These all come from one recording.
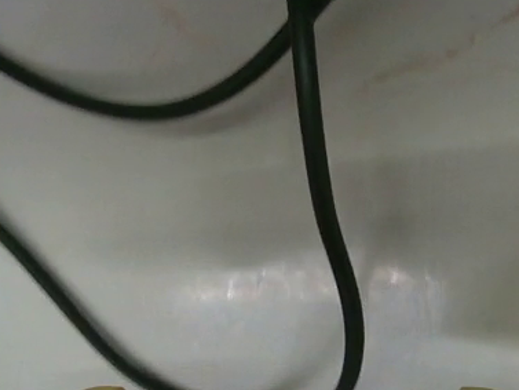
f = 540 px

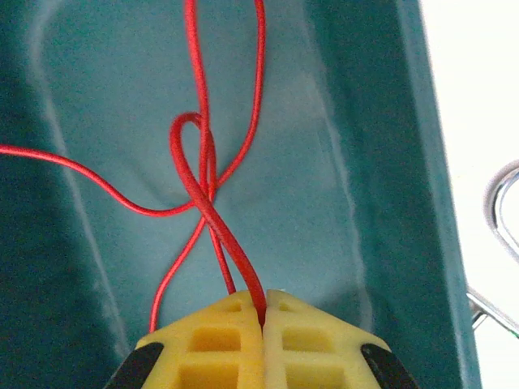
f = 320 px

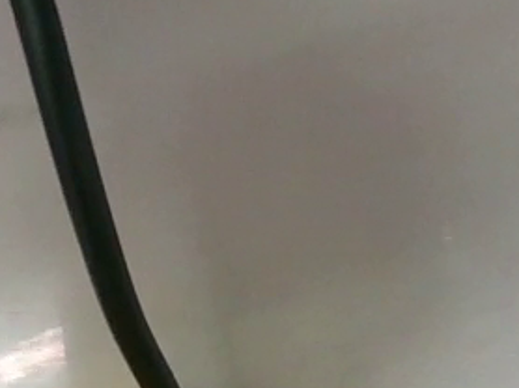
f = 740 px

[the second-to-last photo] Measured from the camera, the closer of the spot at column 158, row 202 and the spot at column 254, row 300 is the spot at column 254, row 300.
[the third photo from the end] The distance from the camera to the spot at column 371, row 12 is 87 millimeters.
